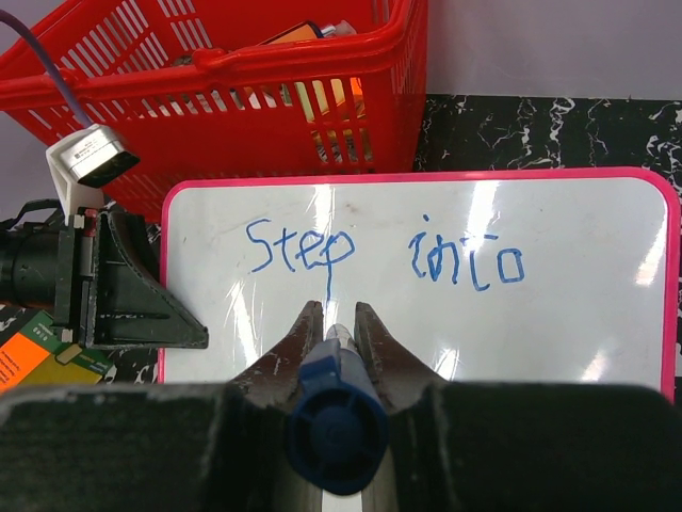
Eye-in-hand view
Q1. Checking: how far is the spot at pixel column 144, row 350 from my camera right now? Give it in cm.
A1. 46.9 cm

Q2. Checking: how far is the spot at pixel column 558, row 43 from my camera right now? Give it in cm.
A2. 51.8 cm

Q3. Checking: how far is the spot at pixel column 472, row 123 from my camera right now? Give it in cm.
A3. 57.7 cm

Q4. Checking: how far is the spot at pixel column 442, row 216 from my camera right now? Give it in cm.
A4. 26.6 cm

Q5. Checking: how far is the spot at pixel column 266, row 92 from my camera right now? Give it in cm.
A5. 35.0 cm

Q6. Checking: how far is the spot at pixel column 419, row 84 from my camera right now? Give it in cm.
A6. 50.5 cm

